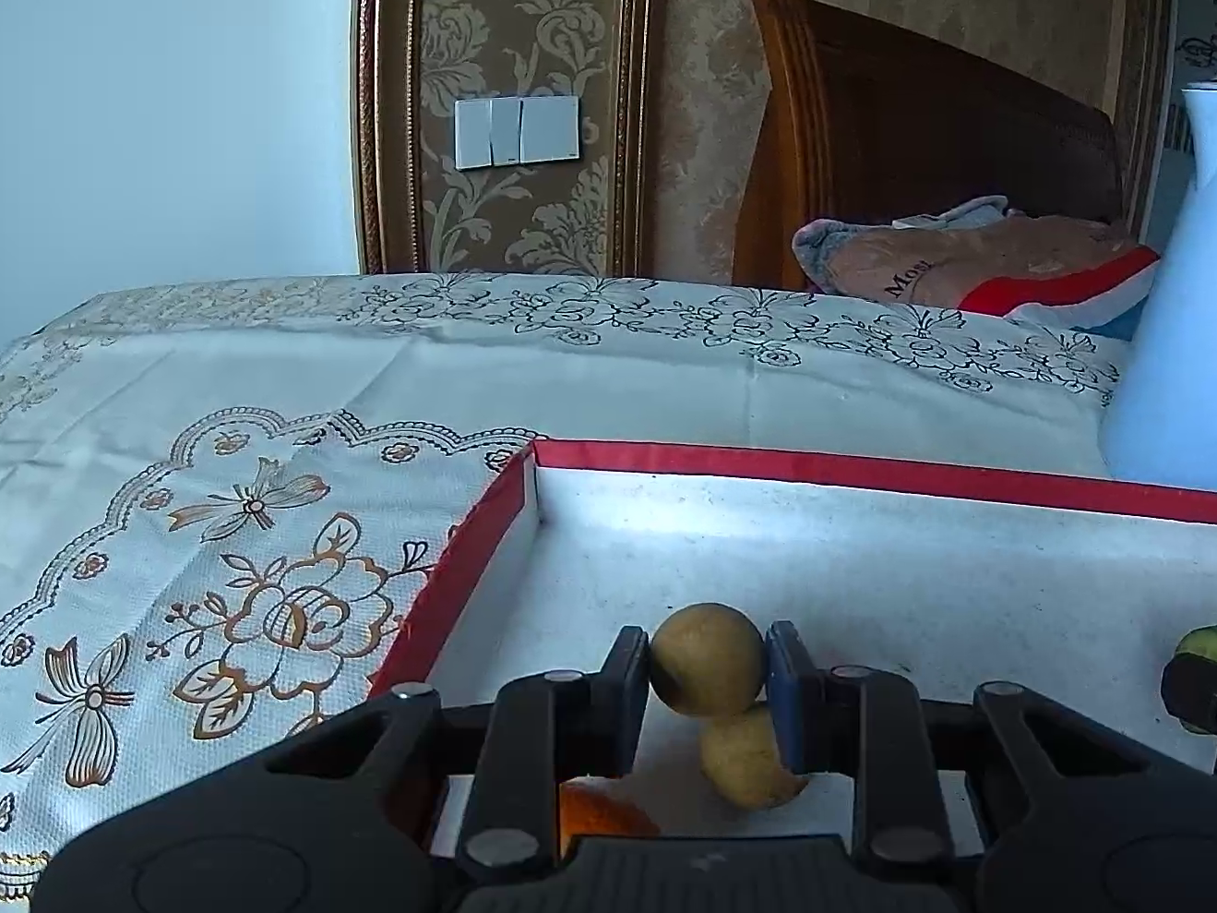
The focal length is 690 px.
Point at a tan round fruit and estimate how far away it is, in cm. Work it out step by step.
Pixel: (705, 648)
Edges: (706, 603), (706, 716)
Span in the image = 716 − 603 = 113 px
Actual span ≈ 2.4 cm
Distance from the camera = focal length × actual span / span in the image = 690 × 2.4 / 113 = 14.7 cm
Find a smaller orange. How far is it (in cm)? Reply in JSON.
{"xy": [587, 810], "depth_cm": 12.2}
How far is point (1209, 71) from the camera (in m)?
2.224
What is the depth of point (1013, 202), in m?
1.468
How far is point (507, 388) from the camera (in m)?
0.345
